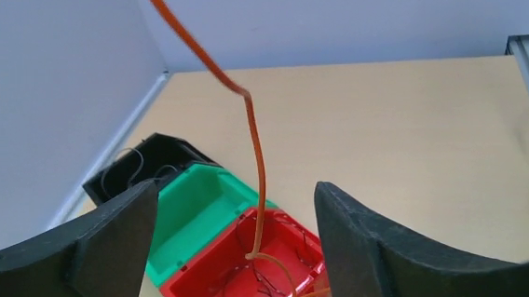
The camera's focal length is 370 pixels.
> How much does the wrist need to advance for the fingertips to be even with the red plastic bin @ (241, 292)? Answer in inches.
2.5
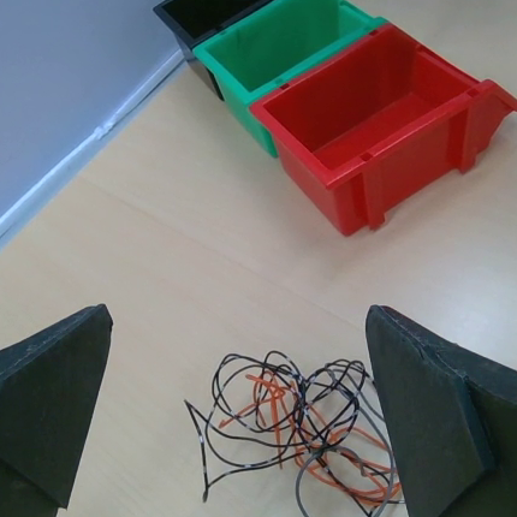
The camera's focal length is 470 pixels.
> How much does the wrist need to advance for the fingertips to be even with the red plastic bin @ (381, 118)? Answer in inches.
11.9
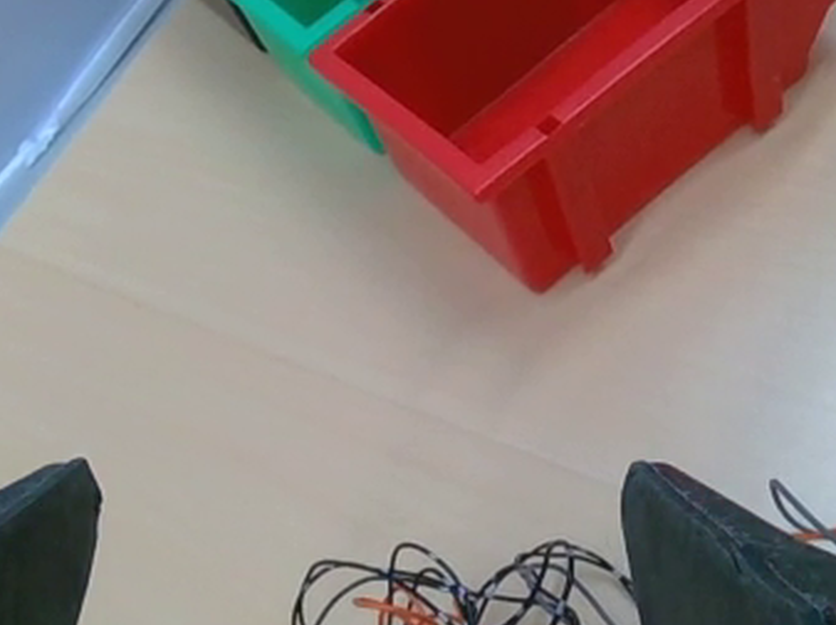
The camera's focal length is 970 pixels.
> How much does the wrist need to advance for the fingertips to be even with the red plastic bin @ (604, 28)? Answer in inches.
12.7
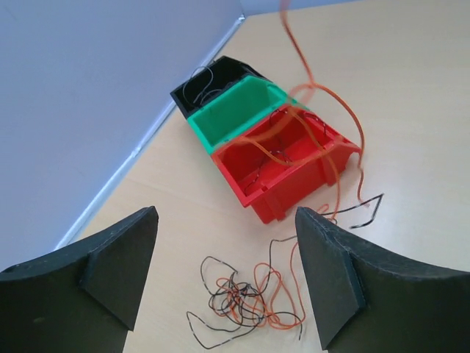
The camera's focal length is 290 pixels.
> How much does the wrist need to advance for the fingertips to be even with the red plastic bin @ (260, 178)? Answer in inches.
8.6
